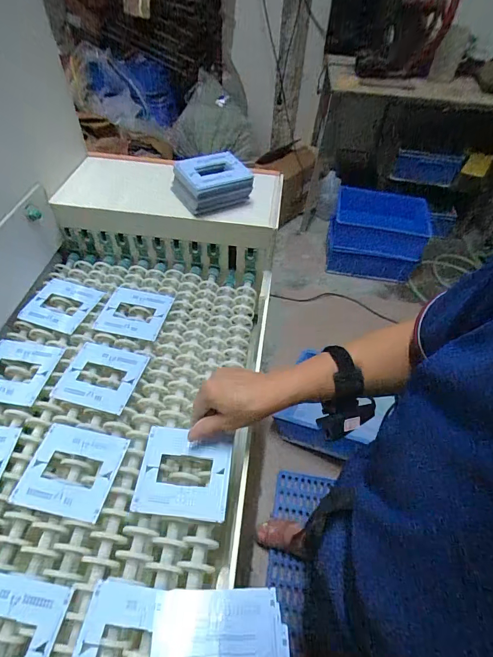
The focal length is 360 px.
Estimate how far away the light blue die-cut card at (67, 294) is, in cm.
63.4
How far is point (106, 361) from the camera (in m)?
0.539
